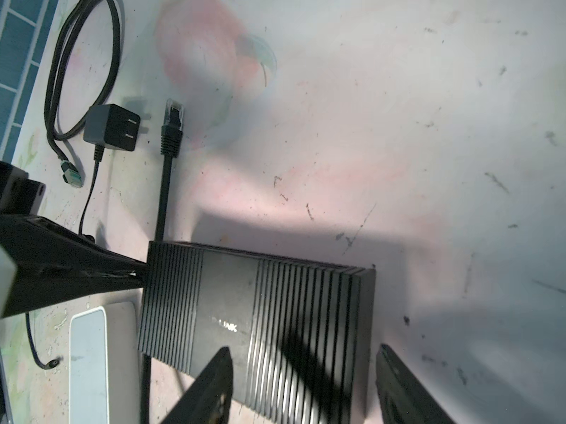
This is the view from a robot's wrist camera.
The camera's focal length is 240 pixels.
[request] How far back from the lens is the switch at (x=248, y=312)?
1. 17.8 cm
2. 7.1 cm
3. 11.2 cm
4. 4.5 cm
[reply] 3
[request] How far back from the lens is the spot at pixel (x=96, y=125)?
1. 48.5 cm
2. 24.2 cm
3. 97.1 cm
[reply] 2
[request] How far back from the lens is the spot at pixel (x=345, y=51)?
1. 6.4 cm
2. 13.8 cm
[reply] 2
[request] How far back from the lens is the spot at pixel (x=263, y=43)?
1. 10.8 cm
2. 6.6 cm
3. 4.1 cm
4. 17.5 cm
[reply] 4
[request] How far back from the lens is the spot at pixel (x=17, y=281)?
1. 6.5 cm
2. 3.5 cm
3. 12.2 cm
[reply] 3
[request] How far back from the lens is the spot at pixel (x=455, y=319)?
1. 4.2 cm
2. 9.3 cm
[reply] 2
